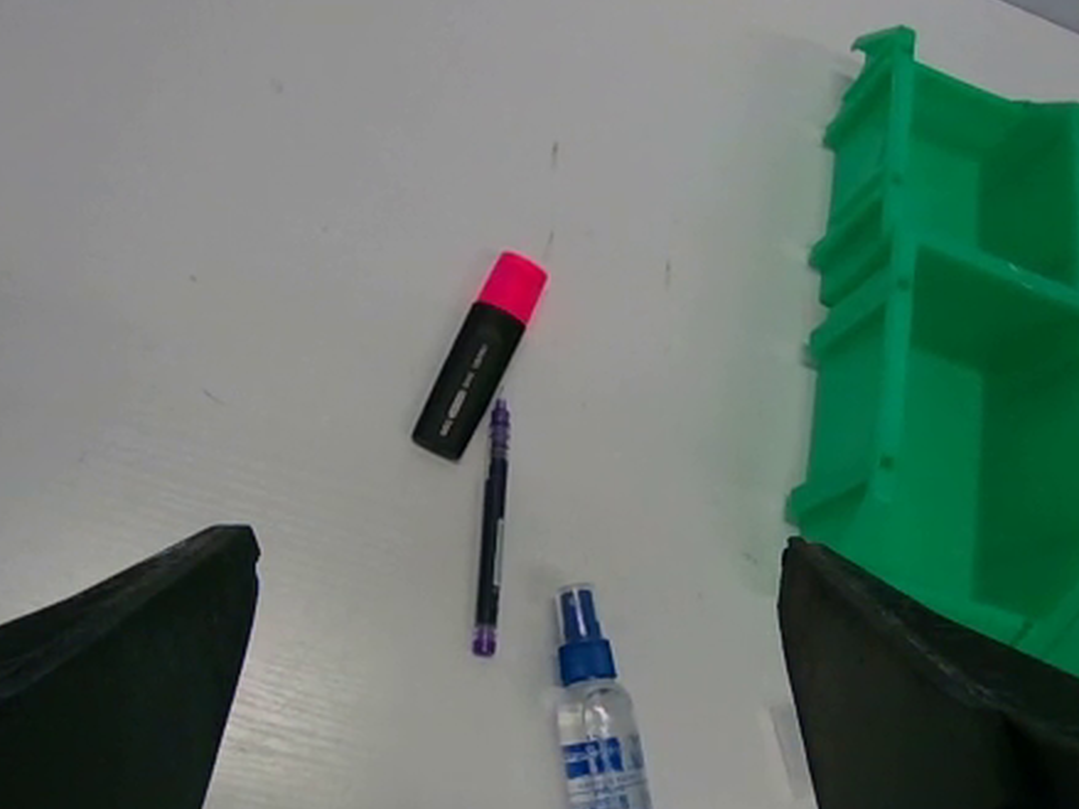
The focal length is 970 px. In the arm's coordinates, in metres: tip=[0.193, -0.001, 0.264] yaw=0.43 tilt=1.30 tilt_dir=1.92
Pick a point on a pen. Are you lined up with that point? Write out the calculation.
Pen: at (487, 598)
Spot straight below the gripper: (335, 736)
Offset right in the picture ≈ 0.056 m
Offset up in the picture ≈ 0.058 m
Picture right, in the arm's axes = (cos(yaw), sin(yaw)) = (cos(0.43), sin(0.43)) = (0.909, 0.417)
Picture up, in the arm's axes = (-sin(yaw), cos(yaw)) = (-0.417, 0.909)
Move = offset right × picture right + offset up × picture up = 0.056 × (0.909, 0.417) + 0.058 × (-0.417, 0.909) = (0.027, 0.076) m
New position = tip + move = (0.193, -0.001) + (0.027, 0.076) = (0.220, 0.075) m
Distance to move = √(0.027² + 0.076²) = 0.081 m
Lined up (within 0.02 m)? 0.081 ≥ 0.02, so no
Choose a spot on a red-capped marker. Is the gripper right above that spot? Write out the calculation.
Red-capped marker: at (497, 315)
Spot straight below the gripper: (335, 736)
Offset right in the picture ≈ 0.052 m
Offset up in the picture ≈ 0.184 m
Picture right, in the arm's axes = (cos(yaw), sin(yaw)) = (cos(0.43), sin(0.43)) = (0.909, 0.417)
Picture up, in the arm's axes = (-sin(yaw), cos(yaw)) = (-0.417, 0.909)
Move = offset right × picture right + offset up × picture up = 0.052 × (0.909, 0.417) + 0.184 × (-0.417, 0.909) = (-0.029, 0.189) m
New position = tip + move = (0.193, -0.001) + (-0.029, 0.189) = (0.164, 0.188) m
Distance to move = √((-0.029)² + 0.189²) = 0.191 m
Lined up (within 0.02 m)? 0.191 ≥ 0.02, so no
